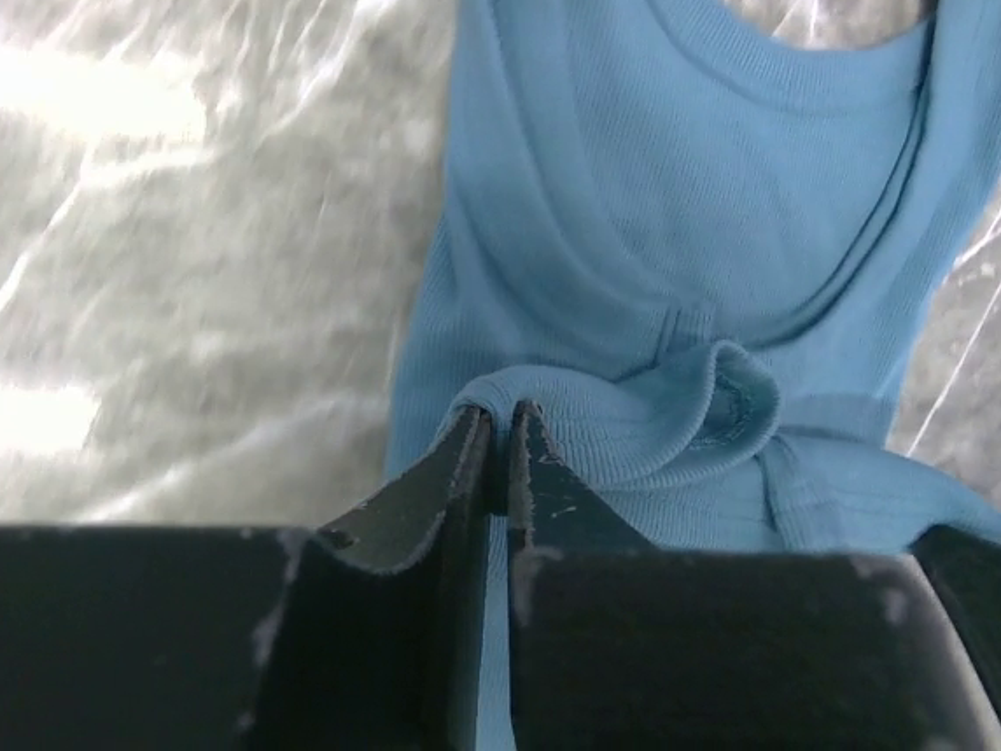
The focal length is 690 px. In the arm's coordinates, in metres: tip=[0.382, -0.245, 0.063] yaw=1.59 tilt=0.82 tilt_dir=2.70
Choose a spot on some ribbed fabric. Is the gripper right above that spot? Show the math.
Ribbed fabric: at (704, 224)
Going straight down, the gripper lands at: (445, 376)
Error right in the image ≈ 0.085 m
Error up in the image ≈ 0.040 m
Image right, in the arm's axes = (cos(yaw), sin(yaw)) = (cos(1.59), sin(1.59)) = (-0.019, 1.000)
Image up, in the arm's axes = (-sin(yaw), cos(yaw)) = (-1.000, -0.019)
Move = error right * image right + error up * image up = 0.085 * (-0.019, 1.000) + 0.040 * (-1.000, -0.019) = (-0.042, 0.084) m
Goal = tip + move = (0.382, -0.245) + (-0.042, 0.084) = (0.340, -0.161) m
Length of the move = sqrt((-0.042)^2 + 0.084^2) = 0.094 m
Lined up (within 0.02 m)? 0.094 >= 0.02, so no
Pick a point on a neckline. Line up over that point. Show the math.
Neckline: at (805, 77)
Going straight down, the gripper lands at: (445, 376)
Error right in the image ≈ 0.121 m
Error up in the image ≈ 0.088 m
Image right, in the arm's axes = (cos(yaw), sin(yaw)) = (cos(1.59), sin(1.59)) = (-0.019, 1.000)
Image up, in the arm's axes = (-sin(yaw), cos(yaw)) = (-1.000, -0.019)
Move = error right * image right + error up * image up = 0.121 * (-0.019, 1.000) + 0.088 * (-1.000, -0.019) = (-0.090, 0.119) m
Goal = tip + move = (0.382, -0.245) + (-0.090, 0.119) = (0.292, -0.126) m
Length of the move = sqrt((-0.090)^2 + 0.119^2) = 0.149 m
Lined up before the move (within 0.02 m)? 0.149 >= 0.02, so no
